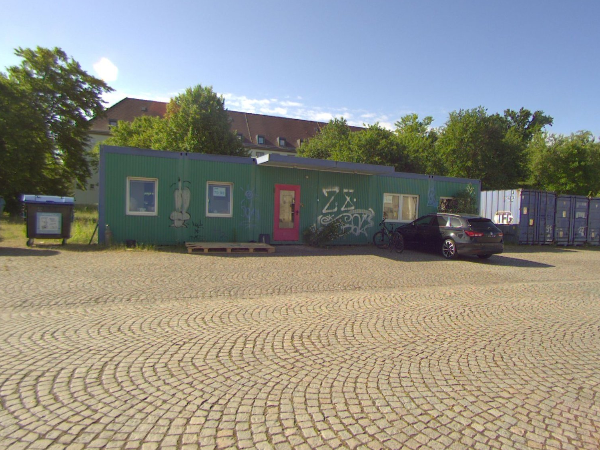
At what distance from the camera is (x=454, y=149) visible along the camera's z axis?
4583 centimetres

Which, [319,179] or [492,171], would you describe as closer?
[319,179]

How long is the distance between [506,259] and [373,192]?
19.2ft

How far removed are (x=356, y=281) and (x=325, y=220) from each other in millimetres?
7121

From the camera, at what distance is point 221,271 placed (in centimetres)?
847

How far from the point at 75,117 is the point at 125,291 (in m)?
32.1

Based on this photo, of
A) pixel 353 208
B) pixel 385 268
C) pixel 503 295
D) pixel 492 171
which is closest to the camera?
pixel 503 295

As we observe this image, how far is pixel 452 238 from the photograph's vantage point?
40.6 feet

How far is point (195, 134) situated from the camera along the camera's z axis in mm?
35708

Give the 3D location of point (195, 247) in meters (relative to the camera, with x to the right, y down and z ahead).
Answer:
(-3.04, 0.62, 11.74)

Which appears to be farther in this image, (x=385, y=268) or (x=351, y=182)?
(x=351, y=182)

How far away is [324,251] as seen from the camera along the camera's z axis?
12.0 metres

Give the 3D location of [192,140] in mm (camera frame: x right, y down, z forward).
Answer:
(-9395, -7152, 35309)

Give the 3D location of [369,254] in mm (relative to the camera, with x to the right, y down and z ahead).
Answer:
(2091, 855, 11674)

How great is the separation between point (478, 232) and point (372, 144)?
2689 centimetres

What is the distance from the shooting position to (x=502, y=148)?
43.9 m

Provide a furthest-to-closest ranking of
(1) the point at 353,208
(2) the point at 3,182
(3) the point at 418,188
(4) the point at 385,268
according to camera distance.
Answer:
(2) the point at 3,182, (3) the point at 418,188, (1) the point at 353,208, (4) the point at 385,268

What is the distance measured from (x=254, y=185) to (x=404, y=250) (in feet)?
18.7

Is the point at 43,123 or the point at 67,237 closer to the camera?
the point at 67,237

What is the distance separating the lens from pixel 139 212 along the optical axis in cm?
1287

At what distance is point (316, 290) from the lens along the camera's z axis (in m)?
7.26

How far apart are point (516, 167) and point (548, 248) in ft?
106

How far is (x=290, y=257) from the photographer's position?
10599 mm
